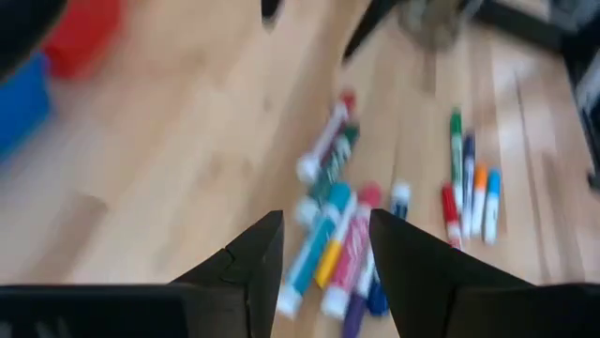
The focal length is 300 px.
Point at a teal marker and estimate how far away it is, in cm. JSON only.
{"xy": [298, 278], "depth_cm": 22.5}
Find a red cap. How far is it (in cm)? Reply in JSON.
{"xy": [448, 203], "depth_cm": 30.2}
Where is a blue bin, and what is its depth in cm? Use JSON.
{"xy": [23, 94], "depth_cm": 21.9}
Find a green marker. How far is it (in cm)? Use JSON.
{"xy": [309, 206], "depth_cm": 25.4}
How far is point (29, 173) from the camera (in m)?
0.231
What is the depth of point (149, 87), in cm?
29.3
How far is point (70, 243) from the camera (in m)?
0.215
